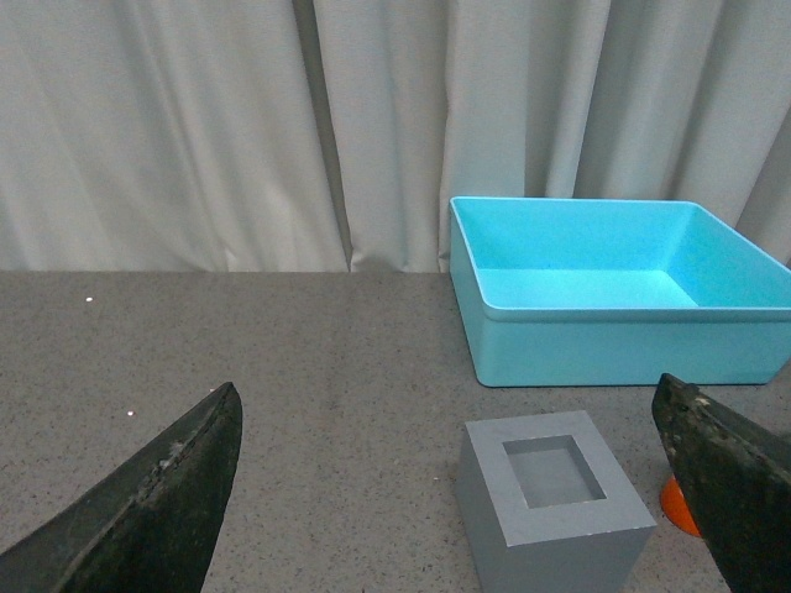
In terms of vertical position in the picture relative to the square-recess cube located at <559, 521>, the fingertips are further up.
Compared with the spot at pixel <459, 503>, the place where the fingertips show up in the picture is higher.
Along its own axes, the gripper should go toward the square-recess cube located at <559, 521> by 3.3 in to the right and 7.2 in down.
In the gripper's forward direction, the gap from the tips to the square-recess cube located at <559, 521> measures 4.0 in.
